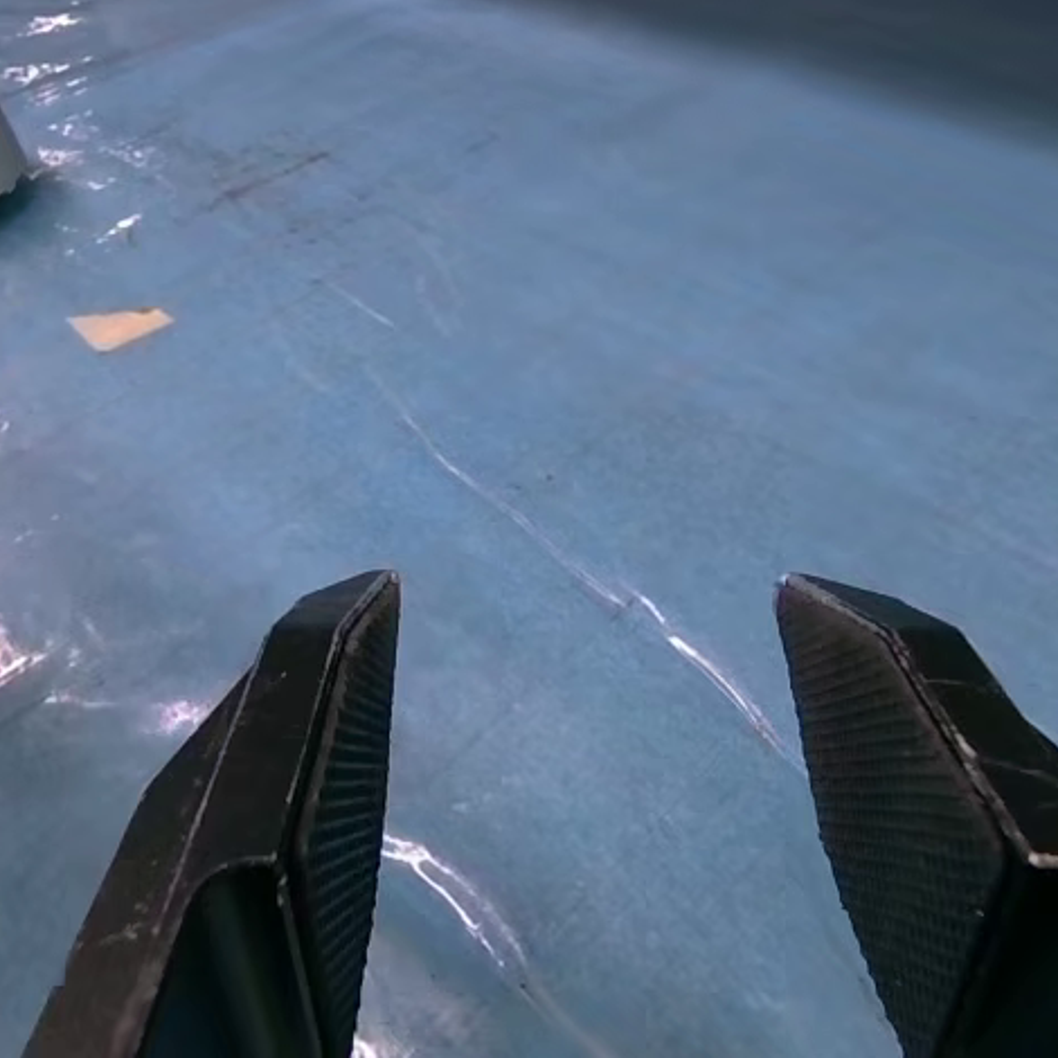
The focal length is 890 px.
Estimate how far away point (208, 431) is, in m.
0.235
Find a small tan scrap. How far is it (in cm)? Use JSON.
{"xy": [120, 329], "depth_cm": 27.7}
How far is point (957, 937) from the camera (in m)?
0.066
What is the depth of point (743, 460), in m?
0.206
